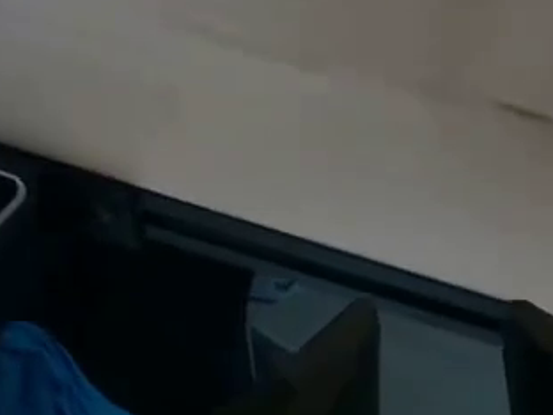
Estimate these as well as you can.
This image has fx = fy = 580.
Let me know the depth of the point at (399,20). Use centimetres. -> 10.4 centimetres
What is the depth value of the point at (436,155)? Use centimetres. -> 12.2 centimetres
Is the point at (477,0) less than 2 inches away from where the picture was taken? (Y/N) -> N
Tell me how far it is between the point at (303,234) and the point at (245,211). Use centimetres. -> 1.7 centimetres
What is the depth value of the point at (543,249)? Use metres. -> 0.128 metres
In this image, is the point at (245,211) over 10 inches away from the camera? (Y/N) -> N
